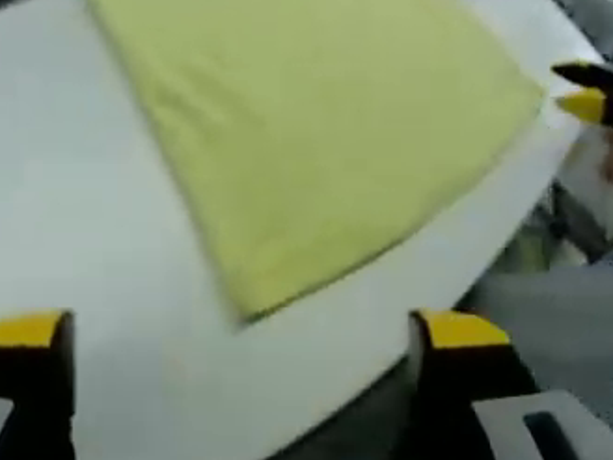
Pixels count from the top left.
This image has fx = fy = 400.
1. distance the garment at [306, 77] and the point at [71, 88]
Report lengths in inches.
approx 5.4 inches
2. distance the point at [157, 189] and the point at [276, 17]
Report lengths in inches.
approx 6.1 inches
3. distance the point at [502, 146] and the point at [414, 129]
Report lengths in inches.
approx 3.7 inches
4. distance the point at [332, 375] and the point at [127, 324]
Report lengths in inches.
approx 3.6 inches
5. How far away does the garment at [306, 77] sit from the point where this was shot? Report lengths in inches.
The garment at [306, 77] sits about 9.0 inches away.
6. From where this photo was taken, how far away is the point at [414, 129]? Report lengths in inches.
Its depth is about 9.8 inches.
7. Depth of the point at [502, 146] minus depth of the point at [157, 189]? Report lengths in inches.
4.6 inches more distance.
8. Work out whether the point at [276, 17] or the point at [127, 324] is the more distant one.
The point at [276, 17], it's more distant.
